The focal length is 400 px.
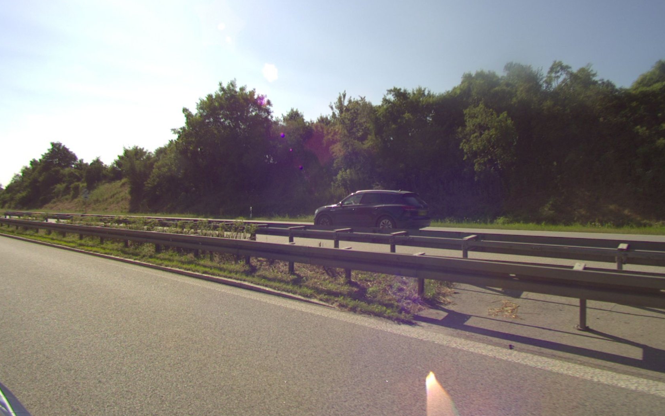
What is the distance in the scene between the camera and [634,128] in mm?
21803

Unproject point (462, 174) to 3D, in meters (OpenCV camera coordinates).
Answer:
(8.82, -2.22, 27.40)

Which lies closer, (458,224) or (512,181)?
(458,224)

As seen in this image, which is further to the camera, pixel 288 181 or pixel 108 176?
pixel 108 176

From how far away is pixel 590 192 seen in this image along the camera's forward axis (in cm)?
2154

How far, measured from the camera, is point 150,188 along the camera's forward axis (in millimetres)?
52291

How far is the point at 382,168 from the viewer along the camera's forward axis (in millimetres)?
31629

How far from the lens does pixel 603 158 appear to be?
869 inches

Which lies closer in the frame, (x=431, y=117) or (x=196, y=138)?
(x=431, y=117)

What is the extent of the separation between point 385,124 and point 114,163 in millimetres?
66547

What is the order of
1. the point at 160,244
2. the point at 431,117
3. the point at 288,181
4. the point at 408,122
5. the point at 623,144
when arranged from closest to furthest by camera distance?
the point at 160,244
the point at 623,144
the point at 408,122
the point at 431,117
the point at 288,181

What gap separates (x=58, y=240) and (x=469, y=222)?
14964 mm

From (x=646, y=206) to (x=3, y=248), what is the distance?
27.3 meters

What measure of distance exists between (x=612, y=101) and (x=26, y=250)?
28913mm

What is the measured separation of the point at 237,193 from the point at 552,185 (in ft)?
96.5

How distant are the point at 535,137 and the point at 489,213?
55.5 feet

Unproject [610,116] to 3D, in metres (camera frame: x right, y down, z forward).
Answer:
(16.25, -5.22, 23.81)

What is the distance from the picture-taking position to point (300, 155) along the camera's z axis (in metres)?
38.8

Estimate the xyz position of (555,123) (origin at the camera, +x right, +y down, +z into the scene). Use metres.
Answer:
(12.99, -4.79, 23.64)

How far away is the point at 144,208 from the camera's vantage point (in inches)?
2052

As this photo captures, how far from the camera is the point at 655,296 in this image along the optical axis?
385 cm

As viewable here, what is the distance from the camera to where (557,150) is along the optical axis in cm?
2458

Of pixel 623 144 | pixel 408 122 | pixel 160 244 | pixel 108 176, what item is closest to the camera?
pixel 160 244
